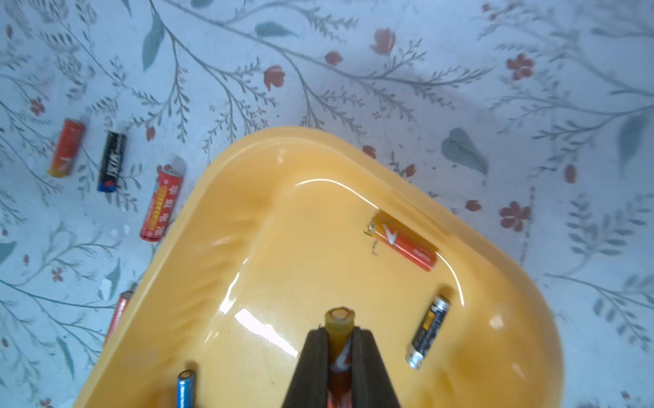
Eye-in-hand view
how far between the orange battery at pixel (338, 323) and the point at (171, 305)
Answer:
Approximately 4 inches
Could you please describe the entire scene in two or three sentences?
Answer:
A yellow container with rounded corners rests on a pale surface decorated with leafy branches and reddish flowers. Several cylindrical batteries lie inside the container, while others lie on the patterned surface to its left. The dark jaws of a gripper extend from the bottom of the view, with a battery-like cylinder between them.
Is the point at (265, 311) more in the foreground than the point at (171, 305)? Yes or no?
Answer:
No
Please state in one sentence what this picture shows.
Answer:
The picture shows a dark gripper over a yellow plastic container, with several batteries inside the container and others on the floral-patterned surface around it.
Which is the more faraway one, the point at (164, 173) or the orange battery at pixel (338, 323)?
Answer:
The point at (164, 173)
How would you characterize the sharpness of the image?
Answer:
The image is somewhat soft, with noticeable blur in places.
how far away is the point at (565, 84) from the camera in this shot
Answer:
Approximately 6 inches
